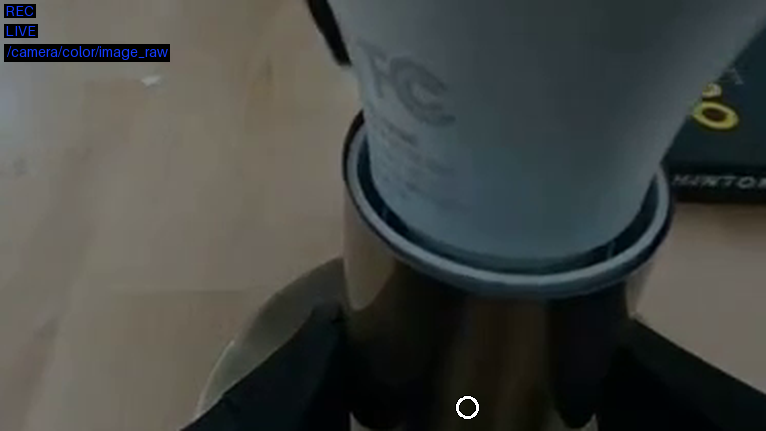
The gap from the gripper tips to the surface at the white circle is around 0.03 meters.
